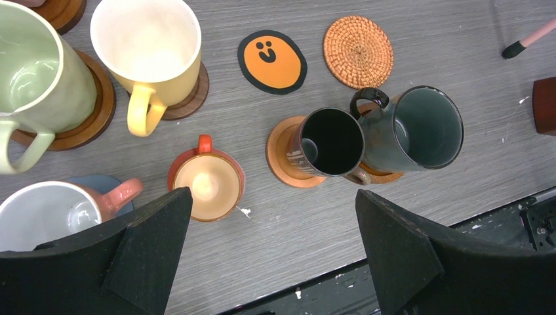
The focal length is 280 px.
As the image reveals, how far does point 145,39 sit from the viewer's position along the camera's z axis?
0.863 ft

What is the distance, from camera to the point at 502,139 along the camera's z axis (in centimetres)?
44.7

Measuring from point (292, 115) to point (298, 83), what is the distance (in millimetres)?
44

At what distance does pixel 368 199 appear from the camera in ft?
0.419

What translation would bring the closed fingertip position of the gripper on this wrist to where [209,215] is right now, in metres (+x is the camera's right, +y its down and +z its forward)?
(-0.061, 0.035, 0.115)

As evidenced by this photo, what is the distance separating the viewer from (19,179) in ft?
0.908

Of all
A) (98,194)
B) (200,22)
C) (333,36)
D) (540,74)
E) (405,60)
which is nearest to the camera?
(98,194)

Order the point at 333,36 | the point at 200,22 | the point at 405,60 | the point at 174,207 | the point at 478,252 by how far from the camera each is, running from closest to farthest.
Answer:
the point at 478,252 < the point at 174,207 < the point at 200,22 < the point at 333,36 < the point at 405,60

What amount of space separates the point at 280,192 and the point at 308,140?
71 mm

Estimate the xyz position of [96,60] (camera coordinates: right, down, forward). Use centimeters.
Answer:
(-19.8, -10.6, 30.7)

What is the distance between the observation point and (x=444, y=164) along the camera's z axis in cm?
29.2

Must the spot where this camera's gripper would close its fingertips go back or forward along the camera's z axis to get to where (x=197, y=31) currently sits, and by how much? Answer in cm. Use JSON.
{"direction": "forward", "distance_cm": 8.0}

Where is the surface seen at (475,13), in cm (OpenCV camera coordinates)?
(32.7, -23.9, 46.4)

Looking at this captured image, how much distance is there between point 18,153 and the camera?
0.278 m

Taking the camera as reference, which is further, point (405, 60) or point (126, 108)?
point (405, 60)

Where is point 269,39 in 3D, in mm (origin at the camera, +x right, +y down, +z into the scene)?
(-11, -152, 360)

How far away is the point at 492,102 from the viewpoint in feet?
1.479

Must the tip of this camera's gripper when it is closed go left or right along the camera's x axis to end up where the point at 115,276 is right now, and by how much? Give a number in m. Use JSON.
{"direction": "left", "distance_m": 0.042}

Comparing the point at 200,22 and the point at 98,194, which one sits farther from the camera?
the point at 200,22

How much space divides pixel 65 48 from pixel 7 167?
3.89 inches

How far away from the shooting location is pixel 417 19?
43.0 centimetres

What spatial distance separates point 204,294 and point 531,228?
1.599 ft

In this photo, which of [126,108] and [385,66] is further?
[385,66]

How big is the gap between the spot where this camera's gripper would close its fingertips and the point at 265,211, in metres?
0.193

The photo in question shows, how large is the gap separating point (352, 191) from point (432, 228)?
28.5 centimetres

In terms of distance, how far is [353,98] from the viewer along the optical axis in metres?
0.313

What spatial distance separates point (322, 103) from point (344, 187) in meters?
0.113
